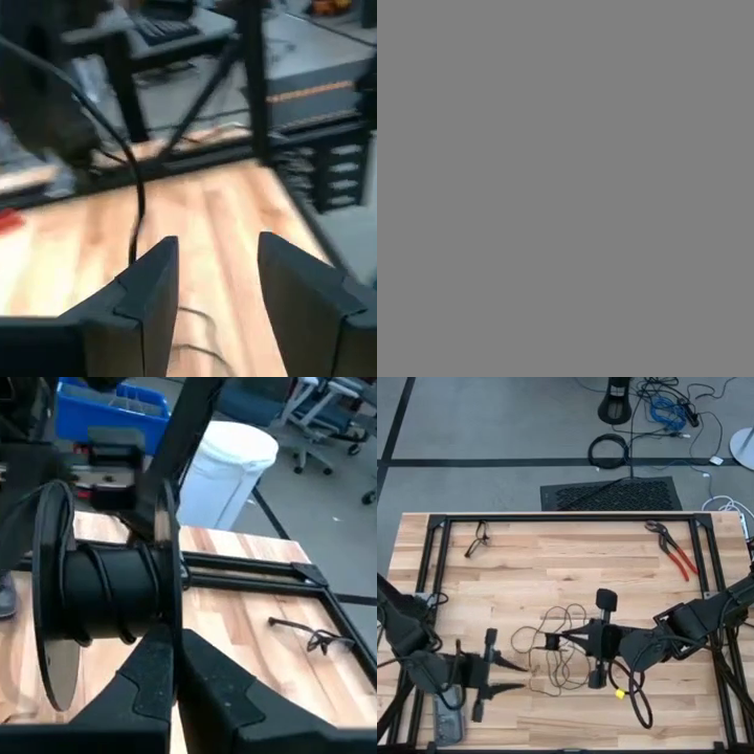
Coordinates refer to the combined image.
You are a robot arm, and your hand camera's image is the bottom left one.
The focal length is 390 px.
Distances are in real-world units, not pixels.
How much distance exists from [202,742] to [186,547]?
0.689 metres

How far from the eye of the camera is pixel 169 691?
0.068 meters

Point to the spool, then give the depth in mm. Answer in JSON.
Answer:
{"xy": [106, 586], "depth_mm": 118}

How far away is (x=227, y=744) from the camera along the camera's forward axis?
63 mm

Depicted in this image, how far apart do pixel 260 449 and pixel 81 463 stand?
66.86 inches

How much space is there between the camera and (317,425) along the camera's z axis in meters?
3.494

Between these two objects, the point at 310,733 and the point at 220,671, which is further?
the point at 220,671

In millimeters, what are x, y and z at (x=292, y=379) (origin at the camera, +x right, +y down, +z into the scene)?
(683, -1247, 2744)

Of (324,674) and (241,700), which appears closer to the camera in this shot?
(241,700)

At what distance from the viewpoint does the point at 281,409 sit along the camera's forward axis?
2806 mm

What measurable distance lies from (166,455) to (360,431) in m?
4.063

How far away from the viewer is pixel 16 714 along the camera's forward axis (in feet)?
1.354

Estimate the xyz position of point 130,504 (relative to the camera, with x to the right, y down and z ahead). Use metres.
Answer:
(-0.036, -0.037, 0.236)

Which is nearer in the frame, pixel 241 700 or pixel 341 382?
pixel 241 700

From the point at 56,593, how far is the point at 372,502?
12.288ft

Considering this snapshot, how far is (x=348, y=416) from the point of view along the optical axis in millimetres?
3492

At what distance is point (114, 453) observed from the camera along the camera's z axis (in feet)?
0.706

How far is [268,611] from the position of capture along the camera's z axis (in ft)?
2.304
